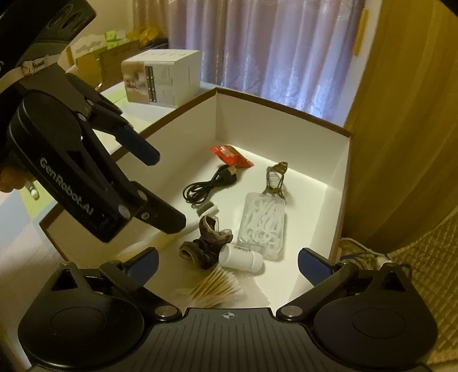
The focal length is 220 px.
Distance (the dark scrunchie at (x=206, y=243), the white carton at (x=163, y=77)) = 43 centimeters
the white pill bottle major axis length = 6 centimeters
farthest of the dark scrunchie and the red snack packet = The red snack packet
the white carton distance from viewpoint = 46 centimeters
